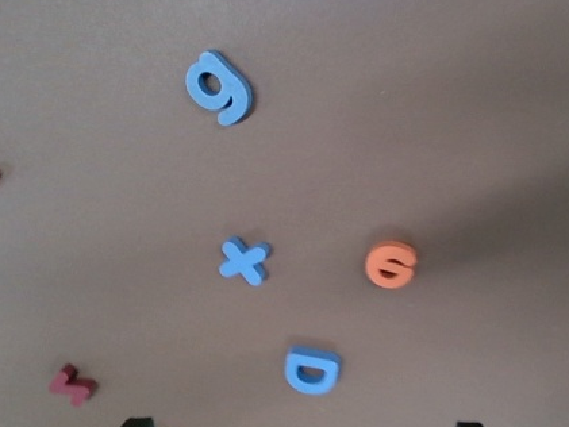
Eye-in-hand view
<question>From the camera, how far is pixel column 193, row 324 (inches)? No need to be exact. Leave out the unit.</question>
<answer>13</answer>
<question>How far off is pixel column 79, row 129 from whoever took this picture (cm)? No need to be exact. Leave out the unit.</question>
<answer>29</answer>
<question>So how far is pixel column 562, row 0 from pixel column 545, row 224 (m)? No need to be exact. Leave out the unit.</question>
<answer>0.11</answer>
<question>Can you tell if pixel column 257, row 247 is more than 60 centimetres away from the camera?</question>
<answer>no</answer>
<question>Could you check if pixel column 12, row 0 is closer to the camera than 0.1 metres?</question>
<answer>no</answer>
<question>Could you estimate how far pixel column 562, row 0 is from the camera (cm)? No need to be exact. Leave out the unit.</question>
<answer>22</answer>
